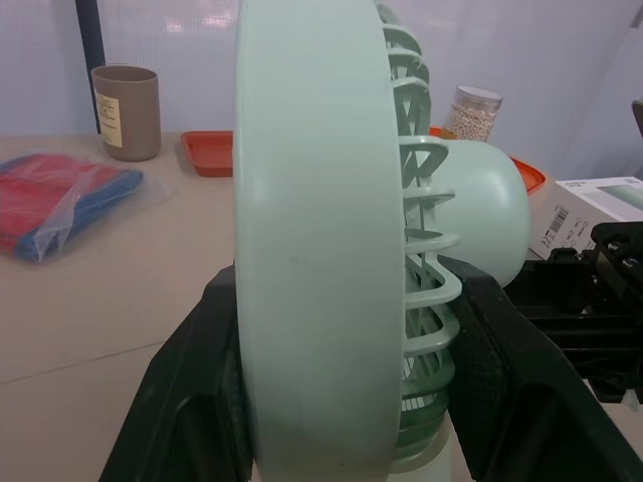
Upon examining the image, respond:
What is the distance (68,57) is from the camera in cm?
55.3

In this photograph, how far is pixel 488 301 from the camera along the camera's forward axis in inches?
2.69

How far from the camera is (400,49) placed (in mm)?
76

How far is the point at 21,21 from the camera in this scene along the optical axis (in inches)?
20.15

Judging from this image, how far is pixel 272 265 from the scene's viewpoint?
5.7 centimetres

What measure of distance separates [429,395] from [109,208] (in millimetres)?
365

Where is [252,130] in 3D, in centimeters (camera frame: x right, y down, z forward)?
(-1.0, -1.7, 5.9)

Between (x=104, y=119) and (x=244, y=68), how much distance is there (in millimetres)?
456

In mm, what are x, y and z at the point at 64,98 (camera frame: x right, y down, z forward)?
(-375, -209, 576)

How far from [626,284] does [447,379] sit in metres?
0.072

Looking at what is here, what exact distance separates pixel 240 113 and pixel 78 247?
34.6 centimetres

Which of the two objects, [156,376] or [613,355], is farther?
[613,355]

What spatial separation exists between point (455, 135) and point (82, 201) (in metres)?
0.413

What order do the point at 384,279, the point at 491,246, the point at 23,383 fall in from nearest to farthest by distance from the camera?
the point at 384,279
the point at 491,246
the point at 23,383

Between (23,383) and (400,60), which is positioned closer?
(400,60)

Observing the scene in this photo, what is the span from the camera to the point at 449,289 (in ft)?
0.227

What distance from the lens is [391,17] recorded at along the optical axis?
0.271 ft

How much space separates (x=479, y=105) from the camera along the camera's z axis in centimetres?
46.5

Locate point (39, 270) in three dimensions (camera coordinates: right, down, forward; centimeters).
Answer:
(-22.2, 2.3, 31.1)

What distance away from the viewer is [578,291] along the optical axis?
12.0cm

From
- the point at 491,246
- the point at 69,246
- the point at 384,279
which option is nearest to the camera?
the point at 384,279

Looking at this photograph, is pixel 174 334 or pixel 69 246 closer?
pixel 174 334

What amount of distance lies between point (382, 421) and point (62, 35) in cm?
67.4
